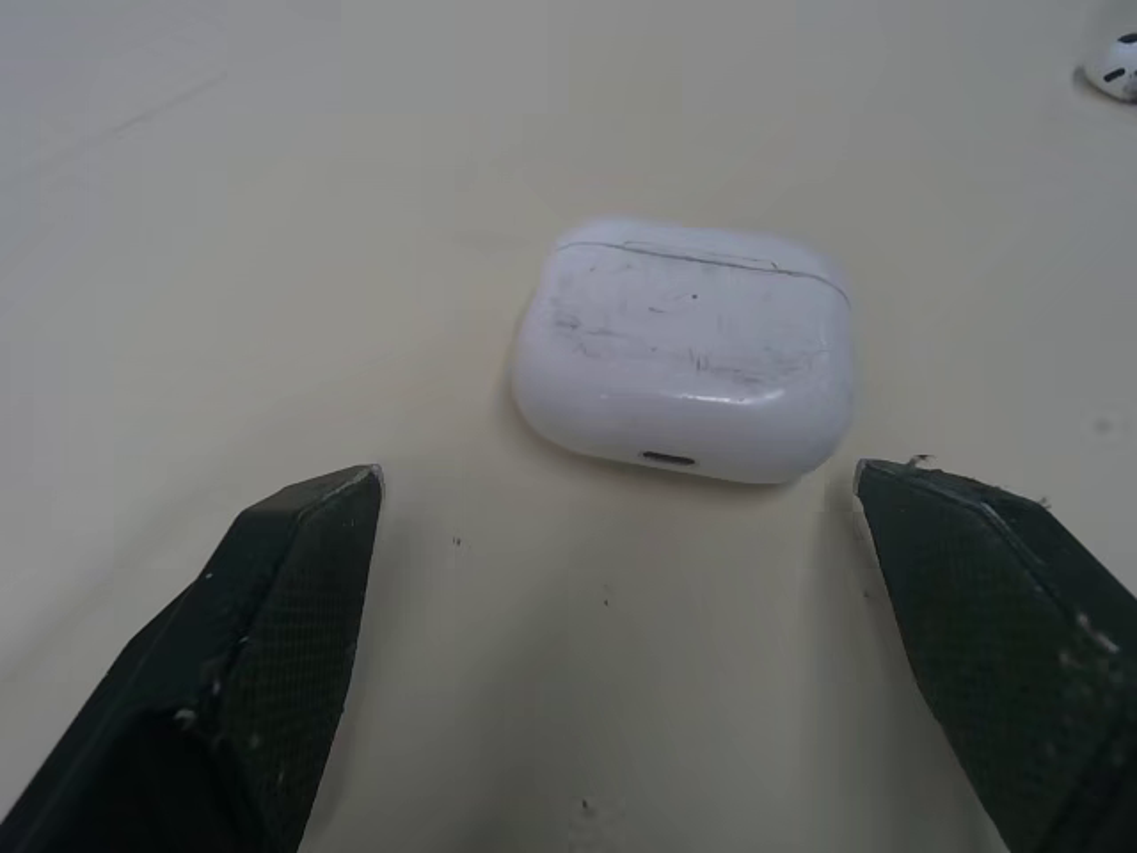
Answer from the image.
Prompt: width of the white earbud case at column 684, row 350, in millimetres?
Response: approx. 49 millimetres

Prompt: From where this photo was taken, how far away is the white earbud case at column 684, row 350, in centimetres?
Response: approx. 10.1 centimetres

